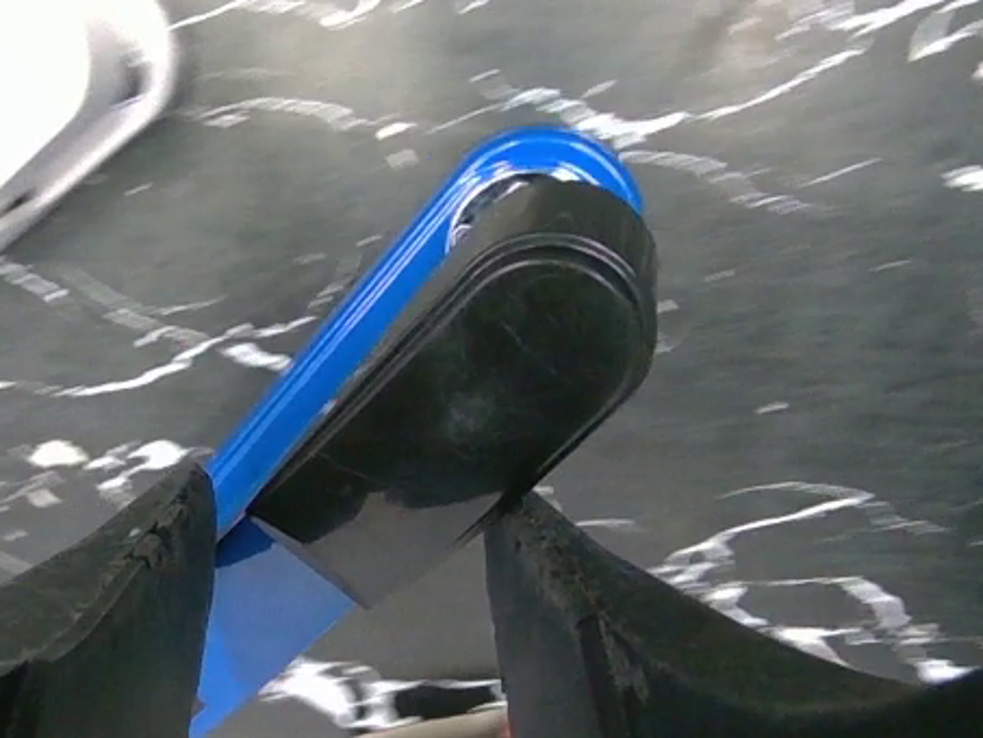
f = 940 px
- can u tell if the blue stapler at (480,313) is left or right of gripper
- Right, judging by the image.
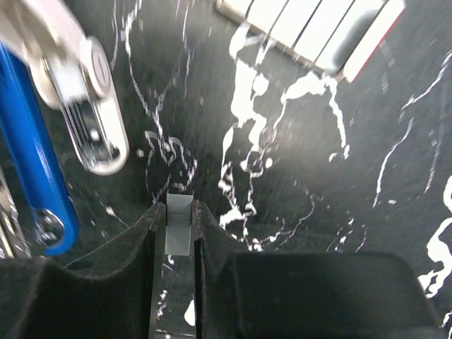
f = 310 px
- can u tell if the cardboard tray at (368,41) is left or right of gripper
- Right, judging by the image.
